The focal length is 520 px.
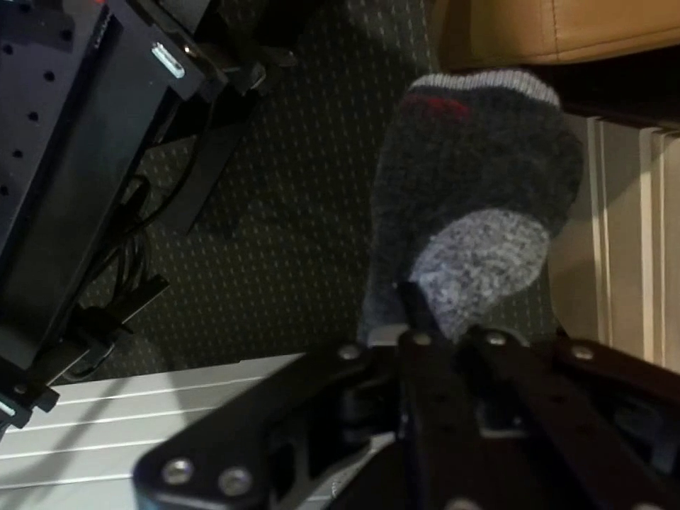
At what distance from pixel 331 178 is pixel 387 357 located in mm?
984

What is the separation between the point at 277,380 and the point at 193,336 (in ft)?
3.953

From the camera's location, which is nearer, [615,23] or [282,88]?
[615,23]

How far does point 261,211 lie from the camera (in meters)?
1.129

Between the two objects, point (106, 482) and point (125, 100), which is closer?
point (125, 100)

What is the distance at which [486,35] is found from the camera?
1.226 ft

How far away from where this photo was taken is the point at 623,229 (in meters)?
0.585

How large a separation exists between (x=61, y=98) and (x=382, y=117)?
30.68 inches

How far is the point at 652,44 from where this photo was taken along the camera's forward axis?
0.303m

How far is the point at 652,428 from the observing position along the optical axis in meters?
0.106

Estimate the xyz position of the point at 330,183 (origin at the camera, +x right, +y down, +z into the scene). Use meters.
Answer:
(-0.020, -0.150, 1.097)

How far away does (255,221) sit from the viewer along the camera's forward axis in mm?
1137

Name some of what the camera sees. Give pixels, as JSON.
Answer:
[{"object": "sock", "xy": [479, 156]}]

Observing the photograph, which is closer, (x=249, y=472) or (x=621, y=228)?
(x=249, y=472)

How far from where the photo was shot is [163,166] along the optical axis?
109.8 cm

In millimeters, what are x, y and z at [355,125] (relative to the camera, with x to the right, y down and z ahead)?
(32, -262, 1054)

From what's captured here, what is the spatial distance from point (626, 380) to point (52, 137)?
0.360 m

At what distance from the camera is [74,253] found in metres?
0.383
